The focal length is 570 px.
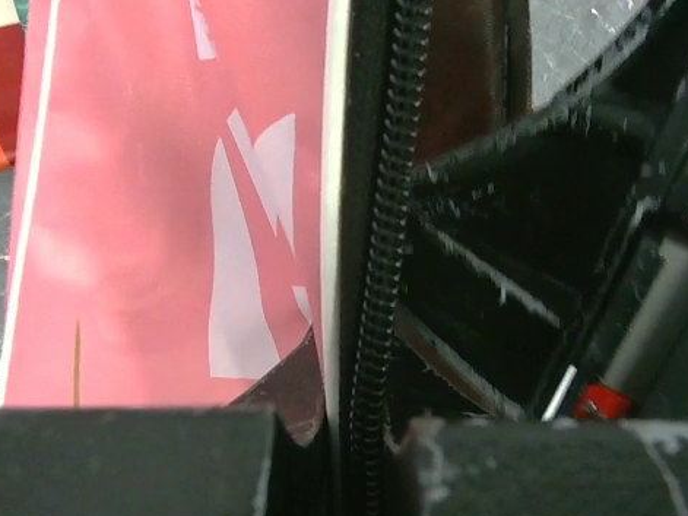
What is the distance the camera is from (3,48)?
1.063ft

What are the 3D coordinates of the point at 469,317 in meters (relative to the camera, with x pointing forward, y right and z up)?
(0.128, 0.028, -0.013)

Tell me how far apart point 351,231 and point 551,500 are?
49 millimetres

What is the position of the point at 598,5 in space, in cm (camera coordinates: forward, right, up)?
(49.4, 22.8, 22.7)

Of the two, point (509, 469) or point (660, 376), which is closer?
point (509, 469)

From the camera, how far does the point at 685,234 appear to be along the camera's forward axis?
0.294 feet

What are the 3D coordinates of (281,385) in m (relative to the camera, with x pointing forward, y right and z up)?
(0.089, -0.010, -0.019)

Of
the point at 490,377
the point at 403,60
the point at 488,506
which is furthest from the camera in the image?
the point at 490,377

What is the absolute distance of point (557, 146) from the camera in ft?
0.359

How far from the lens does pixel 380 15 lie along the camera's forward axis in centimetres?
7.0

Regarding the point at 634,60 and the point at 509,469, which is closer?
the point at 509,469

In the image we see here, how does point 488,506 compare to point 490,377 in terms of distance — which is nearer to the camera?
point 488,506

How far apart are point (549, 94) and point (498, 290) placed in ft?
1.308

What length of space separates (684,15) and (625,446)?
3.30 inches

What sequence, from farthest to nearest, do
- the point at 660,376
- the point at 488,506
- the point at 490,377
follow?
the point at 490,377 → the point at 660,376 → the point at 488,506

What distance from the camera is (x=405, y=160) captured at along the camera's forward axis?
74 millimetres

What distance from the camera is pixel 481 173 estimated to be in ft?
0.398

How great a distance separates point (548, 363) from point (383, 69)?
0.234 ft

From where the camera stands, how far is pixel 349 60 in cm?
7.2

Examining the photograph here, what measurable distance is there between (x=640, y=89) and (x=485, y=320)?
0.056 meters

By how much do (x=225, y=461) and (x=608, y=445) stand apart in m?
0.022

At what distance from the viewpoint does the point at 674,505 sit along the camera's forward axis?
31 mm

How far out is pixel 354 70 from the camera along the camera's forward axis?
7.2 cm
